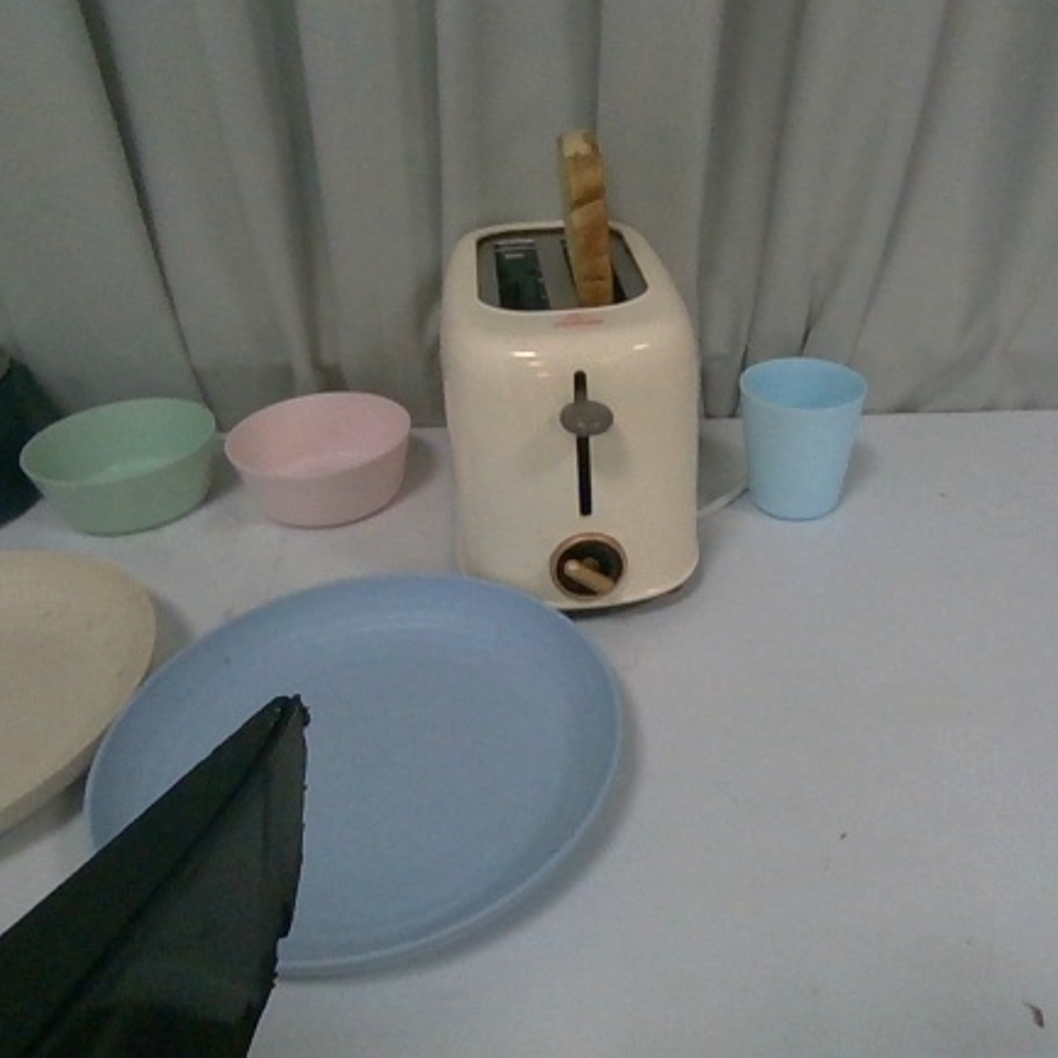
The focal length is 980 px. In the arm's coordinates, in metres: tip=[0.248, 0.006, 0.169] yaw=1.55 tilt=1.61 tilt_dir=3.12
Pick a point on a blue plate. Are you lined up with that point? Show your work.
Blue plate: pixel (377, 751)
Going straight down, the gripper lands: below the image
Error right in the image ≈ -0.111 m
Error up in the image ≈ 0.259 m
Image right, in the arm's axes = (cos(yaw), sin(yaw)) = (cos(1.55), sin(1.55)) = (0.021, 1.000)
Image up, in the arm's axes = (-sin(yaw), cos(yaw)) = (-1.000, 0.021)
Move = error right × image right + error up × image up = -0.111 × (0.021, 1.000) + 0.259 × (-1.000, 0.021) = (-0.261, -0.106) m
New position = tip + move = (0.248, 0.006) + (-0.261, -0.106) = (-0.013, -0.100) m
Length of the move = √((-0.261)² + (-0.106)²) = 0.282 m
Lined up (within 0.02 m)? 0.282 ≥ 0.02, so no
